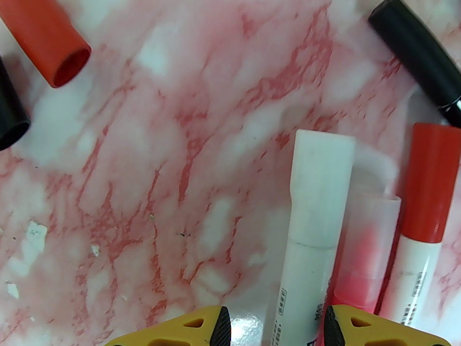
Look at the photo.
> From the camera's view, which way should the loose red cap at [43, 30] be slid if it is meant to get closer to the black-capped marker at [432, 66] sideways: left or right?
right
> Which direction, right or left, do you sweep the red-capped marker at [430, 181] to get it closer to the gripper, as the camera sees it?
left
> Reading across the image the way English is read, which one comes earlier, the white-capped pen at [316, 199] or the black-capped marker at [432, 66]?
the white-capped pen
> If the arm must grab whichever item is horizontally nearer the right edge of the image, which does it take, the loose red cap at [43, 30] or the pink highlighter at [368, 247]?
the pink highlighter
> First claim: the loose red cap at [43, 30] is not nearer the camera than the red-capped marker at [430, 181]. Second claim: the red-capped marker at [430, 181] is not nearer the camera than the loose red cap at [43, 30]. Which is accurate, the second claim or the first claim?
the second claim
> To move the view from the red-capped marker at [430, 181] over to the white-capped pen at [316, 199], should the frame pan right or left?
left
